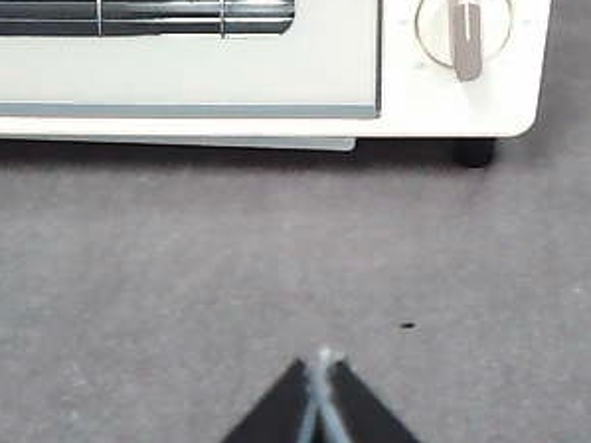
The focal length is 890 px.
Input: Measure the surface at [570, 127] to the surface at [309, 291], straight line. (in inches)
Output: Somewhere around 7.0 inches.
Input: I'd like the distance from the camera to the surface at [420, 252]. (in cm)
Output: Maybe 34.9 centimeters.
